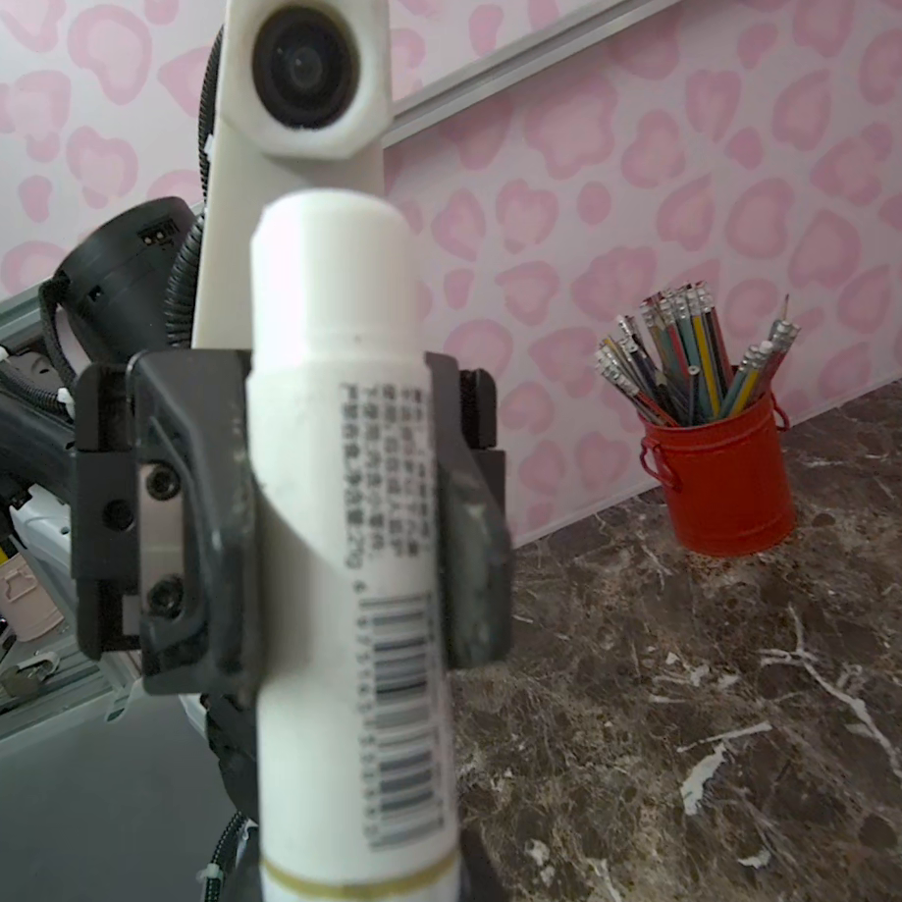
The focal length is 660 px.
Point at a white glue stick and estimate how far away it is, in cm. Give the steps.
Location: (357, 818)
Endpoints: (263, 613), (436, 607)
Apparent span = sqrt((436 - 263)^2 + (613 - 607)^2) = 173 px
True span: about 1.9 cm
Distance from the camera = focal length * true span / apparent span = 660 * 1.9 / 173 = 7.2 cm
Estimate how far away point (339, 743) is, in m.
0.07
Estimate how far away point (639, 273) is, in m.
0.67
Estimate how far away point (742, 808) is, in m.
0.37
